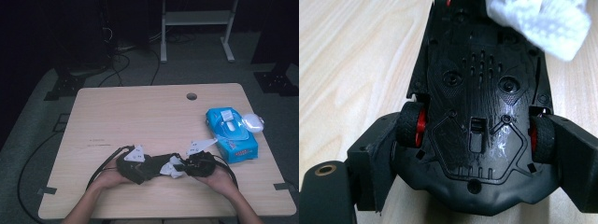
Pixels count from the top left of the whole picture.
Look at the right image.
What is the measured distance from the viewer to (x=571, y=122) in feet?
0.252

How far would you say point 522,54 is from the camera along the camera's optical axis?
3.62 inches

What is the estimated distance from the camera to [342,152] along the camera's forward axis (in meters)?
0.119

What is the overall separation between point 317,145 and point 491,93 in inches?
4.22

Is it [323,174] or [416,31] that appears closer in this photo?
[323,174]

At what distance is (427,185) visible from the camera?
72 millimetres

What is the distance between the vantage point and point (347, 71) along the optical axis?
151mm

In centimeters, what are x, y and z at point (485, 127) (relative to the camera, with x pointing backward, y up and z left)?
(-7.8, -0.6, -1.4)

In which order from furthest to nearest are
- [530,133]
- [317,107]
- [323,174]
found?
[317,107] > [530,133] > [323,174]

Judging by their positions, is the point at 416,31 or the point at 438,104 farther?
the point at 416,31

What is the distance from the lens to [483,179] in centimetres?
7.0

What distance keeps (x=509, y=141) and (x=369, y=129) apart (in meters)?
0.052

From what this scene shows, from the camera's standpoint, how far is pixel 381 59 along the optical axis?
0.155m

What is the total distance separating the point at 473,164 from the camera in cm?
7.2

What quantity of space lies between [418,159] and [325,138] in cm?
7.9

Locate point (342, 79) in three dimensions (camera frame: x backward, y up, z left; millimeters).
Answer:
(-147, 23, 76)

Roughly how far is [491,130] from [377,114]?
8.1 cm
